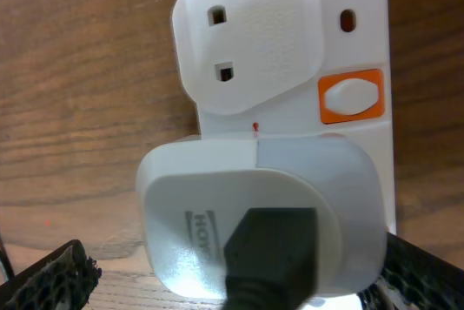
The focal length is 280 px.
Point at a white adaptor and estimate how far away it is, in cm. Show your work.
Location: (284, 56)
Endpoints: (159, 147), (392, 147)
Span in the image = 392 − 159 = 233 px
Real span ≈ 7.6 cm
Distance from the camera = focal length × real span ÷ span in the image = 280 × 7.6 ÷ 233 = 9.1 cm
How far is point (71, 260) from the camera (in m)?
0.085
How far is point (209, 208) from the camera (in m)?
0.074
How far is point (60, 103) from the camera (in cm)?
15.2
